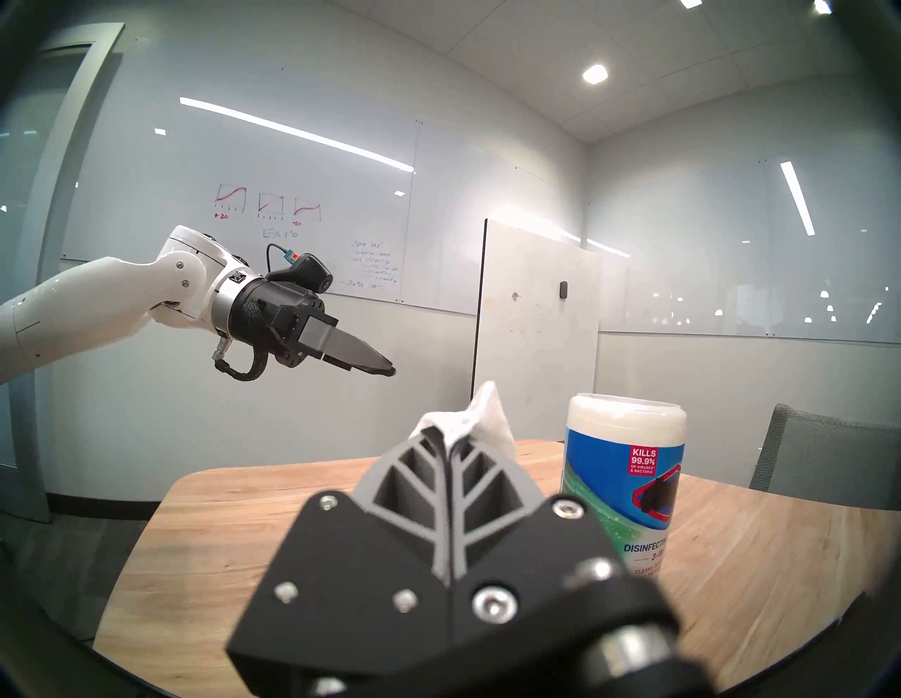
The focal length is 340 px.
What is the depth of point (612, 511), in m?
0.265
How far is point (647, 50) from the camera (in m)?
1.845
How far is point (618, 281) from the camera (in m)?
2.787
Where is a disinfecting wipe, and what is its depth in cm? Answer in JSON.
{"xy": [624, 449], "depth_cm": 26.5}
